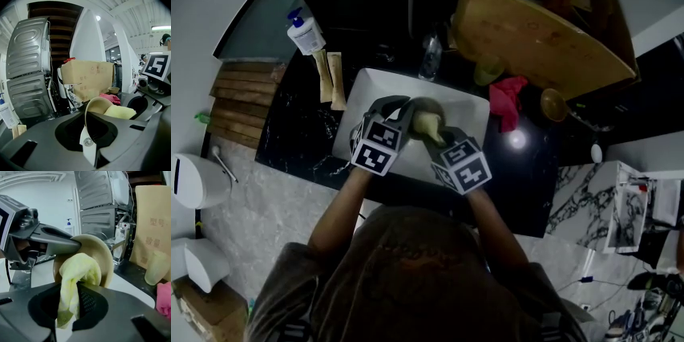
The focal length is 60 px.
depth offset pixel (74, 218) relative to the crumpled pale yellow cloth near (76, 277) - 201cm
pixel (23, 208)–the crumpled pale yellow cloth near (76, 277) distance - 14cm
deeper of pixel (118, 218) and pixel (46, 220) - pixel (46, 220)
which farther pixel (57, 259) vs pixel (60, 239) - pixel (57, 259)
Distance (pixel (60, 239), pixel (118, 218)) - 62cm
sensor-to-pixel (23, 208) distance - 5cm
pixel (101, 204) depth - 50cm
